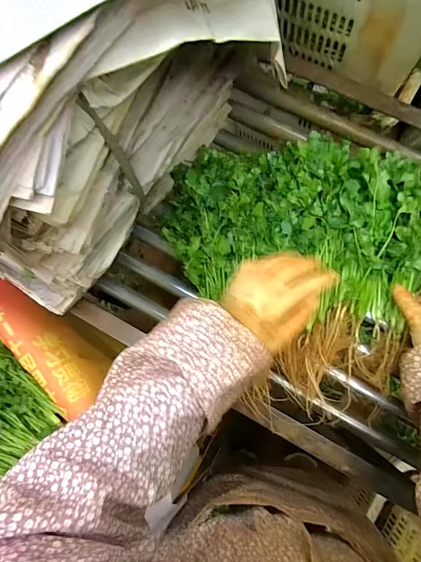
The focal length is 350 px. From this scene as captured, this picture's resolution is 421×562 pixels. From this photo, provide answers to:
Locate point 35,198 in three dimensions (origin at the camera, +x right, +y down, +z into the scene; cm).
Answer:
(-13.9, -6.5, 29.2)

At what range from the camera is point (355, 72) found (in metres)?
0.575

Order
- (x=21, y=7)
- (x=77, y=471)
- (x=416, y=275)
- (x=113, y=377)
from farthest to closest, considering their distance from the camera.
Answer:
1. (x=416, y=275)
2. (x=113, y=377)
3. (x=77, y=471)
4. (x=21, y=7)

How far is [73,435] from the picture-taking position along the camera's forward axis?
0.981ft

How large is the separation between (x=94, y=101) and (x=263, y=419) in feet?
1.286

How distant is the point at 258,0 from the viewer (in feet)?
1.067

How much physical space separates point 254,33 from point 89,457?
398 mm

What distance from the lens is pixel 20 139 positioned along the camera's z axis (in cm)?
26.8

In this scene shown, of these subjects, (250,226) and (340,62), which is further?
(340,62)

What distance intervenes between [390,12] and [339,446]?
561mm

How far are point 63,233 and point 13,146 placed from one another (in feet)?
0.426

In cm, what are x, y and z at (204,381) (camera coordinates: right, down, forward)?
(-0.5, 9.5, 32.6)

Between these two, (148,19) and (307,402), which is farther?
(307,402)

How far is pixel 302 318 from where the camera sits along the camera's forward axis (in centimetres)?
35.8

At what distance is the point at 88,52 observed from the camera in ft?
0.887

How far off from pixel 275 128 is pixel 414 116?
0.201 meters

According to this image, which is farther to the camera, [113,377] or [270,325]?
[113,377]

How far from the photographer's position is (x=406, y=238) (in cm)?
43.6

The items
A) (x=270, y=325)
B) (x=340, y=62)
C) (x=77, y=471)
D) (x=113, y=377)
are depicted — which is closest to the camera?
(x=77, y=471)

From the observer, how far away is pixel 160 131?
45.2cm

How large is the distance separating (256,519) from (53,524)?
25.8 cm

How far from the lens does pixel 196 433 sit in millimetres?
352

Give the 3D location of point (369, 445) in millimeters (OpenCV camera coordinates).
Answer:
(203, 210, 428)
